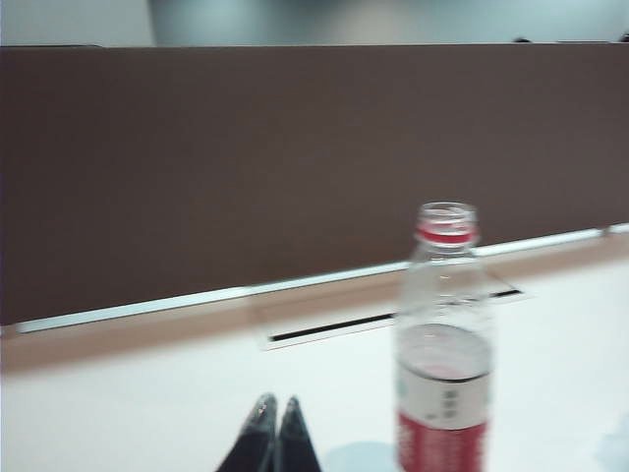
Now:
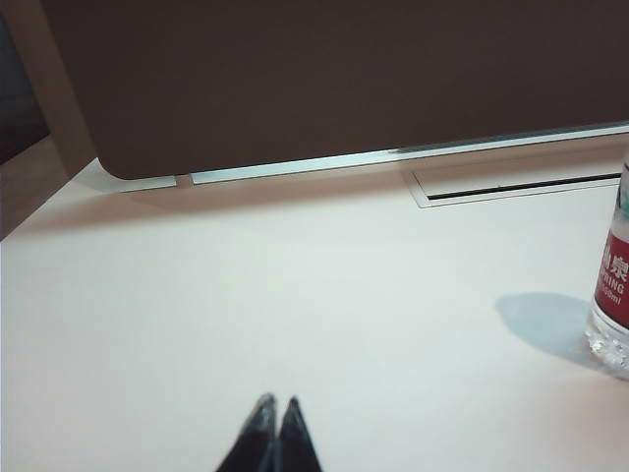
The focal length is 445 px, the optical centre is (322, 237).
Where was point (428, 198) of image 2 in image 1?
[271, 339]
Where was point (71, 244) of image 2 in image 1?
out of view
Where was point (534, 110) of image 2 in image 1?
[361, 249]
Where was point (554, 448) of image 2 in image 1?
out of view
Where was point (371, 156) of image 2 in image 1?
[222, 293]
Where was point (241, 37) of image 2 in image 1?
[82, 191]
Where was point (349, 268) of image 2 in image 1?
[187, 432]
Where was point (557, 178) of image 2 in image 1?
[381, 312]
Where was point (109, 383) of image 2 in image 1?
out of view
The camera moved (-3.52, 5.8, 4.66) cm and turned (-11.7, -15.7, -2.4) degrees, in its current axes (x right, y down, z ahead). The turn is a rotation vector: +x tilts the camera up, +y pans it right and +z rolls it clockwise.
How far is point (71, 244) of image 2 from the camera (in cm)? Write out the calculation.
Match in image 1: out of view, so can't triangulate
Depth by eye ≈ 52.7 cm
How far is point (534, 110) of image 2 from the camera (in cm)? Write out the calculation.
Match in image 1: (361, 249)
Lens distortion: small
With the camera's turn undone = (361, 249) rotated by (11.7, 15.7, 2.4) degrees = (494, 159)
Parallax in y = 159 - 110 = 49 px
Pixels from centre = 159 - 237 = -78 px
Depth = (focal length × move down - pixels from centre × move ahead) / parallax = (445 × 5.8 - (-78) × 4.66) / 49 = (2581 - (-363.48)) / 49 = 2944.48 / 49 = 60.1 cm
